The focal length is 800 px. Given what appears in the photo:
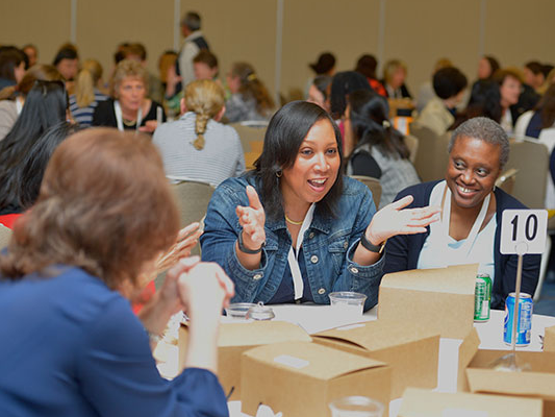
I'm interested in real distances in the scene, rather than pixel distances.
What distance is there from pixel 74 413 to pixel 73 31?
10.1 m

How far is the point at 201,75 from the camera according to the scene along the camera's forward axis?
7687 millimetres

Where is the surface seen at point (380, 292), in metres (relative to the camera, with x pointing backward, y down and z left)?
(-2.11, 0.22, -0.27)

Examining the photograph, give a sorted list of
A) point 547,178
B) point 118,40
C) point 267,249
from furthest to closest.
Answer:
1. point 118,40
2. point 547,178
3. point 267,249

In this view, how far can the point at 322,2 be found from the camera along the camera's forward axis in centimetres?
1180

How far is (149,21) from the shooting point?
10.9m

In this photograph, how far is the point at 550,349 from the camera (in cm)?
191

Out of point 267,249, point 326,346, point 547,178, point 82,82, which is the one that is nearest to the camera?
point 326,346

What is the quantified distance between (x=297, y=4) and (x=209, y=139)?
25.3 ft

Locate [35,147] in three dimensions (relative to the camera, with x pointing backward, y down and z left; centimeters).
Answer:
(-258, -20, 78)

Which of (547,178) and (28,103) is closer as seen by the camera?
(28,103)

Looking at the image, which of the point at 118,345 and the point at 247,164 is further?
the point at 247,164

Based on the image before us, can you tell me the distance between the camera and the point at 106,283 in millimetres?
1223

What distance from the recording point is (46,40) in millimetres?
10535

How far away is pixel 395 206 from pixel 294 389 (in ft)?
3.43

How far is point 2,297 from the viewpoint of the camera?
46.6 inches

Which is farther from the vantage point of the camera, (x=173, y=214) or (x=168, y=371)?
(x=168, y=371)

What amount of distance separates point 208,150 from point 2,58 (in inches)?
116

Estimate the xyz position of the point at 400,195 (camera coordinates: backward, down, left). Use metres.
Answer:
(-2.85, -0.05, -0.44)

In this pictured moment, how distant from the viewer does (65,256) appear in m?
1.19

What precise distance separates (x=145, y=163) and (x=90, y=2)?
32.9 feet

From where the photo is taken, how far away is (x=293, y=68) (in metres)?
11.8

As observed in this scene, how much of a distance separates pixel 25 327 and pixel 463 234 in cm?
185
